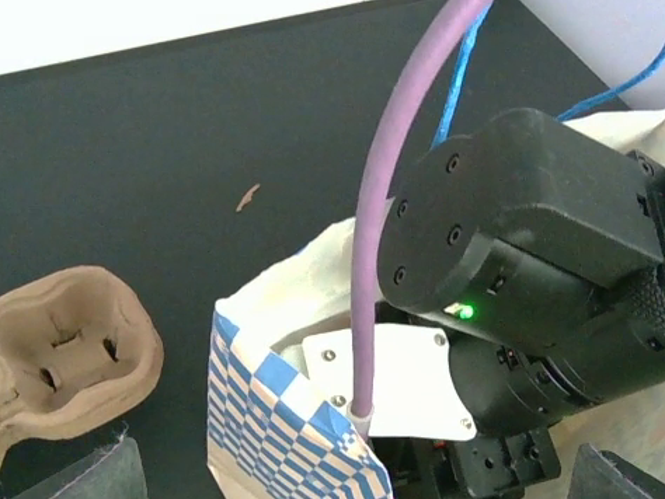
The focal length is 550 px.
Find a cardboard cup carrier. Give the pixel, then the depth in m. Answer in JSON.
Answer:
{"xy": [31, 353], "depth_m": 0.395}

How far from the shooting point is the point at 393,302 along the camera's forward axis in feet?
0.562

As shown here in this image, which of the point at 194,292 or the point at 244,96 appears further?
the point at 244,96

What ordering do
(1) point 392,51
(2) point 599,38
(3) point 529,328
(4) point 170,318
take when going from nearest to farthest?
1. (3) point 529,328
2. (4) point 170,318
3. (1) point 392,51
4. (2) point 599,38

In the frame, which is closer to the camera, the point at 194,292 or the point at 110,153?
the point at 194,292

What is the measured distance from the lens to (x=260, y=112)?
2.032 ft

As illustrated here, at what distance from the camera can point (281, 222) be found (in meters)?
0.543

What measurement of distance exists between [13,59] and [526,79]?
0.612m

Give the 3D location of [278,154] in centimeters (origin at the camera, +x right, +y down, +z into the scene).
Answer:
(-5.6, -9.9, 59.1)

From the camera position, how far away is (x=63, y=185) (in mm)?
524

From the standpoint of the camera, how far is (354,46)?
2.337 feet

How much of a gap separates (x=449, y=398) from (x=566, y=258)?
0.366ft

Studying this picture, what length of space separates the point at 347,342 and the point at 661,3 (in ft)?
2.457

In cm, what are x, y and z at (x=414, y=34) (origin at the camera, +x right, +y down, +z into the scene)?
(11.1, -28.8, 75.2)

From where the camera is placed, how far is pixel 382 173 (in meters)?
0.134

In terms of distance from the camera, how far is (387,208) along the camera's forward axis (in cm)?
20.5

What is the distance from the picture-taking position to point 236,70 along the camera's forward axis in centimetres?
65.0

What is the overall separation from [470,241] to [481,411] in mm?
117
